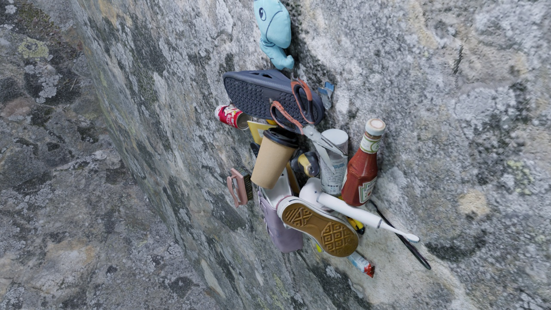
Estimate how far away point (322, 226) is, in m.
0.861
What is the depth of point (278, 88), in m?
0.862
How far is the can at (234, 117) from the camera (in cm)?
115.1
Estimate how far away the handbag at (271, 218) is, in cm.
105.1
